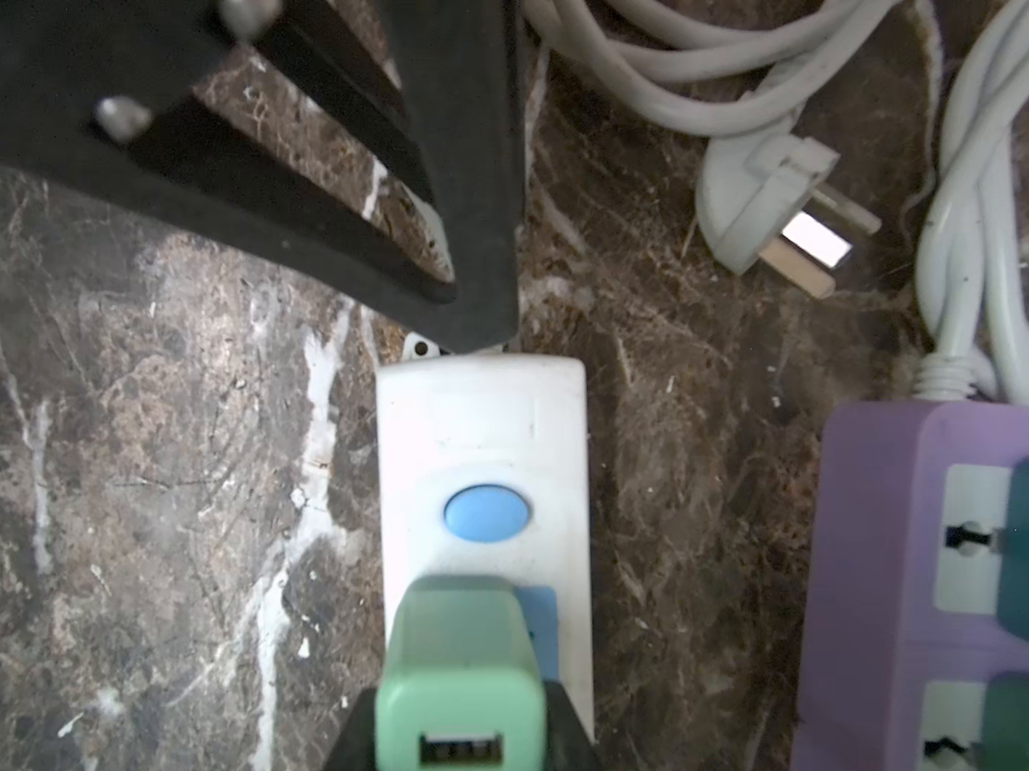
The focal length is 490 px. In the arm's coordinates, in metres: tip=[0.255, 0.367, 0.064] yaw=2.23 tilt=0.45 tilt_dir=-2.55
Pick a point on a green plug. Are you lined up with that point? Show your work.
Green plug: pixel (460, 643)
Where the gripper would land: (457, 712)
Offset right in the image ~ 0.000 m
Offset up in the image ~ 0.018 m
Image right, in the arm's axes = (cos(yaw), sin(yaw)) = (cos(2.23), sin(2.23)) = (-0.612, 0.790)
Image up, in the arm's axes = (-sin(yaw), cos(yaw)) = (-0.790, -0.612)
Move = offset right * image right + offset up * image up = 0.000 * (-0.612, 0.790) + 0.018 * (-0.790, -0.612) = (-0.014, -0.011) m
New position = tip + move = (0.255, 0.367) + (-0.014, -0.011) = (0.241, 0.356) m
Distance to move = sqrt((-0.014)**2 + (-0.011)**2) = 0.018 m
Lined up (within 0.02 m)? 0.018 < 0.02, so yes
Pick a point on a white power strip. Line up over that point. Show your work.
White power strip: pixel (482, 422)
Where the gripper would land: (457, 712)
Offset right in the image ~ 0.006 m
Offset up in the image ~ 0.052 m
Image right, in the arm's axes = (cos(yaw), sin(yaw)) = (cos(2.23), sin(2.23)) = (-0.612, 0.790)
Image up, in the arm's axes = (-sin(yaw), cos(yaw)) = (-0.790, -0.612)
Move = offset right * image right + offset up * image up = 0.006 * (-0.612, 0.790) + 0.052 * (-0.790, -0.612) = (-0.045, -0.027) m
New position = tip + move = (0.255, 0.367) + (-0.045, -0.027) = (0.210, 0.340) m
Distance to move = sqrt((-0.045)**2 + (-0.027)**2) = 0.052 m
Lined up before moving (within 0.02 m)? 0.052 >= 0.02, so no
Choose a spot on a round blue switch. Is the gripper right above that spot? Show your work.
Round blue switch: pixel (486, 512)
Where the gripper would land: (457, 712)
Offset right in the image ~ 0.007 m
Offset up in the image ~ 0.032 m
Image right, in the arm's axes = (cos(yaw), sin(yaw)) = (cos(2.23), sin(2.23)) = (-0.612, 0.790)
Image up, in the arm's axes = (-sin(yaw), cos(yaw)) = (-0.790, -0.612)
Move = offset right * image right + offset up * image up = 0.007 * (-0.612, 0.790) + 0.032 * (-0.790, -0.612) = (-0.030, -0.014) m
New position = tip + move = (0.255, 0.367) + (-0.030, -0.014) = (0.225, 0.353) m
Distance to move = sqrt((-0.030)**2 + (-0.014)**2) = 0.033 m
Lined up (within 0.02 m)? 0.033 >= 0.02, so no
